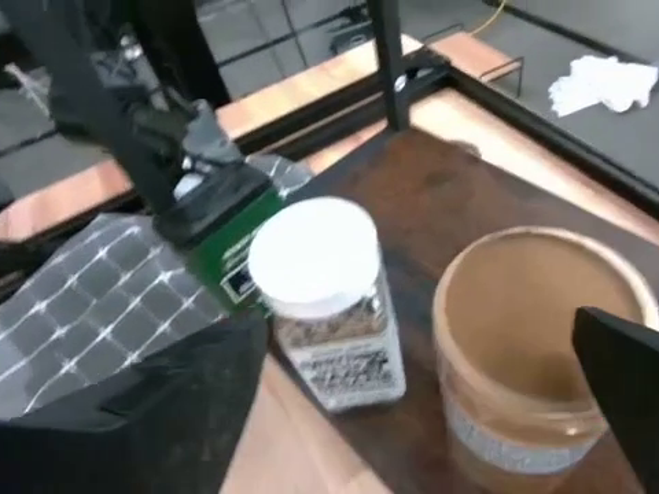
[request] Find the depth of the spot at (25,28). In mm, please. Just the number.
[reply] 200
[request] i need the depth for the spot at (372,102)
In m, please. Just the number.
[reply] 0.578
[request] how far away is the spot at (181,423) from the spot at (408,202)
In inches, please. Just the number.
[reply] 9.9
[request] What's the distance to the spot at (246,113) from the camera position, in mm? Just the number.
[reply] 649
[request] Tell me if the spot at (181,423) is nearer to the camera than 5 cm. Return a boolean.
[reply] false
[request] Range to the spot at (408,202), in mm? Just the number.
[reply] 305
